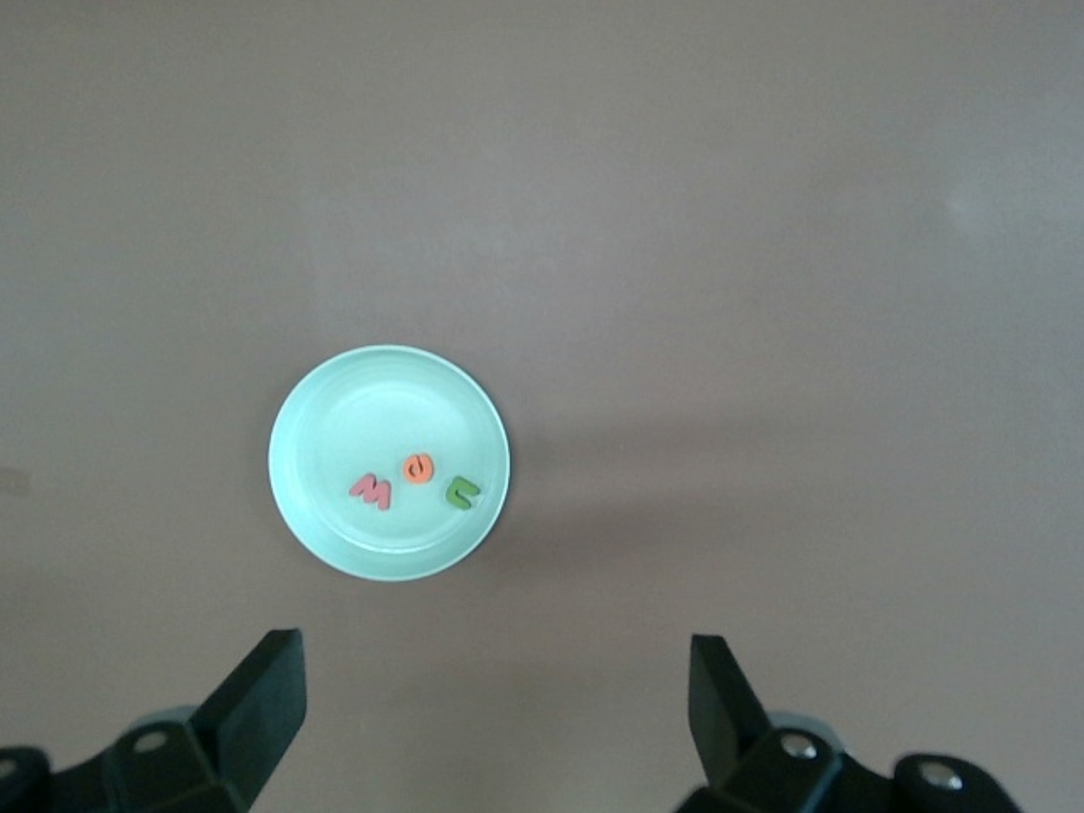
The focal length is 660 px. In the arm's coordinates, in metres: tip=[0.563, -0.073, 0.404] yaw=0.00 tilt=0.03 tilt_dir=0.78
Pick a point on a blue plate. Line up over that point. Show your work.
Blue plate: at (390, 461)
Spot straight below the gripper: (518, 435)
Gap right in the picture ≈ -0.110 m
Gap up in the picture ≈ -0.021 m
Picture right, in the arm's axes = (cos(yaw), sin(yaw)) = (cos(0.00), sin(0.00)) = (1.000, 0.000)
Picture up, in the arm's axes = (-sin(yaw), cos(yaw)) = (0.000, 1.000)
Move = gap right × picture right + gap up × picture up = -0.110 × (1.000, 0.000) + (-0.021) × (0.000, 1.000) = (-0.110, -0.021) m
Target = tip + move = (0.563, -0.073) + (-0.110, -0.021) = (0.453, -0.094) m
Distance to move = √((-0.110)² + (-0.021)²) = 0.112 m
Lined up already (within 0.02 m)? 0.112 ≥ 0.02, so no
